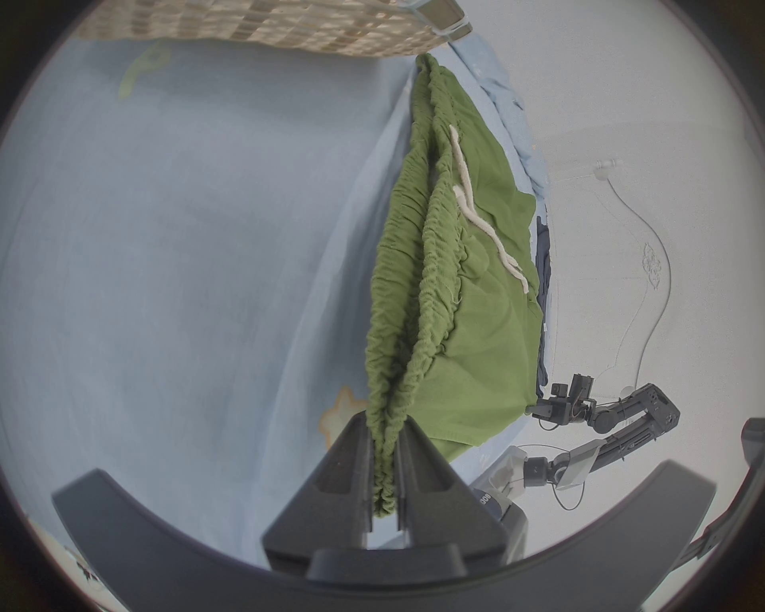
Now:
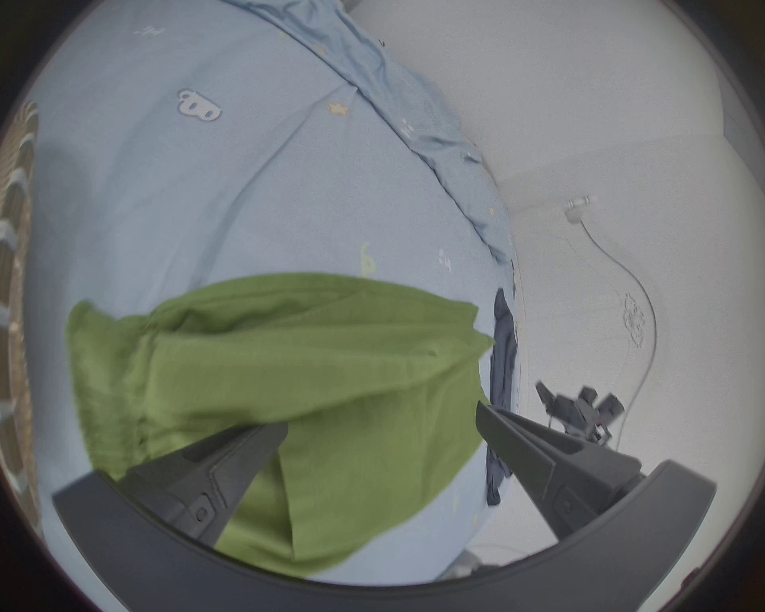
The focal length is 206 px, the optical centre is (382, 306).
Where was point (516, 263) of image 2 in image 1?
[549, 206]
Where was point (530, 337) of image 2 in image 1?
[560, 272]
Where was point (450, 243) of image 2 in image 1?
[508, 153]
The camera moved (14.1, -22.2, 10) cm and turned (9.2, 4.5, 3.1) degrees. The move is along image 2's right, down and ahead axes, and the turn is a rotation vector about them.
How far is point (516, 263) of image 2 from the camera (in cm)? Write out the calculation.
Same point in image 1: (549, 206)
Lens distortion: too large to triangulate
Depth ≈ 98.5 cm
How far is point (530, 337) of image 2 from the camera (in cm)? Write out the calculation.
Same point in image 1: (560, 272)
Lens distortion: too large to triangulate
Depth ≈ 82.8 cm
